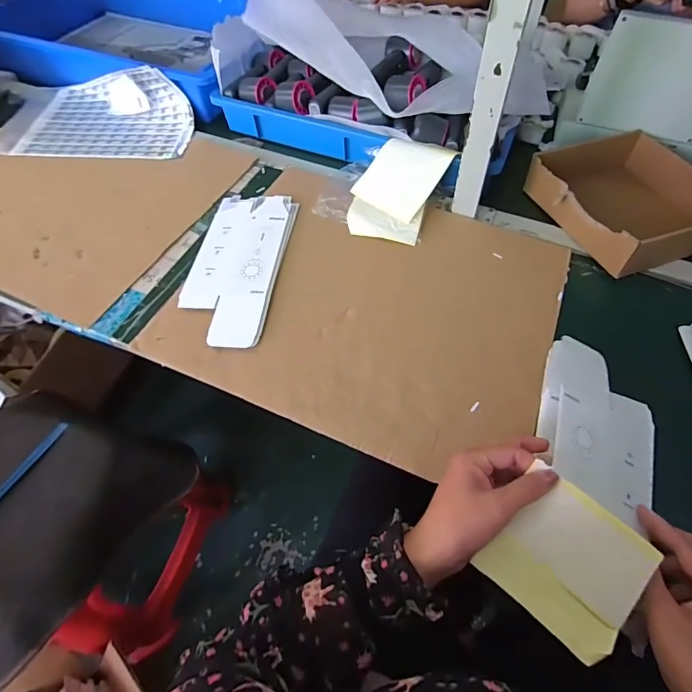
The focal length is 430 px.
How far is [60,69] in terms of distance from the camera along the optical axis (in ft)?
3.026

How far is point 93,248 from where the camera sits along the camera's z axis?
2.217ft

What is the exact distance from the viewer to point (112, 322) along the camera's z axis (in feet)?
1.987

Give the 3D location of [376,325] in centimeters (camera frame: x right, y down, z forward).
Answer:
(4.4, -3.1, 57.8)

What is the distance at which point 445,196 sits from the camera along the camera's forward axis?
2.287ft

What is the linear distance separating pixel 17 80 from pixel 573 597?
1331mm

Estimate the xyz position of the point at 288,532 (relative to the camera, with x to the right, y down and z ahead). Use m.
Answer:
(-0.137, 0.459, 1.163)

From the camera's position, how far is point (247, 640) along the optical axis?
37.6 cm

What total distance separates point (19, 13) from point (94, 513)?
1.154 meters

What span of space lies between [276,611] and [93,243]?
0.586 m

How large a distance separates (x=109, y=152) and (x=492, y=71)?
70.3cm

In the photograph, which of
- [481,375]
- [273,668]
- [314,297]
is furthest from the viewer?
[314,297]

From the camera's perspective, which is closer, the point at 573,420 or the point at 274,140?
the point at 573,420

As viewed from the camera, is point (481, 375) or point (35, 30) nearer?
point (481, 375)

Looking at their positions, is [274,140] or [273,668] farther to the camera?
[274,140]

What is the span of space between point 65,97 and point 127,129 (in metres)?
0.193

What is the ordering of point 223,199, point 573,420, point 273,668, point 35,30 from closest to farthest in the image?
point 273,668 < point 573,420 < point 223,199 < point 35,30

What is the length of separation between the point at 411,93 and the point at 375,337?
0.403 m

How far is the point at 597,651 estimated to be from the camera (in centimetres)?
34.9

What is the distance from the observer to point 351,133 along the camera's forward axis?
709 millimetres

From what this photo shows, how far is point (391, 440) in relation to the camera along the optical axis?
19.69 inches

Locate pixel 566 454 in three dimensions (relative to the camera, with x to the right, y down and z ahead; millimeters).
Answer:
(221, 105, 427)

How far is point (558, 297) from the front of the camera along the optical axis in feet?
1.929
